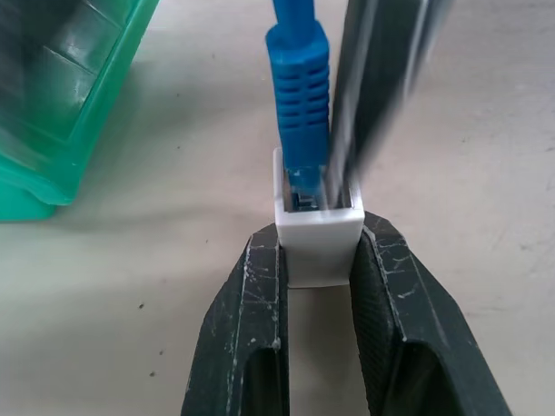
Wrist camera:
the white coupler at pixel [318, 235] observed depth	76 millimeters
closer one (the point at [98, 263], the point at [302, 315])	The point at [302, 315]
estimated depth of the point at [459, 240]	104 millimeters
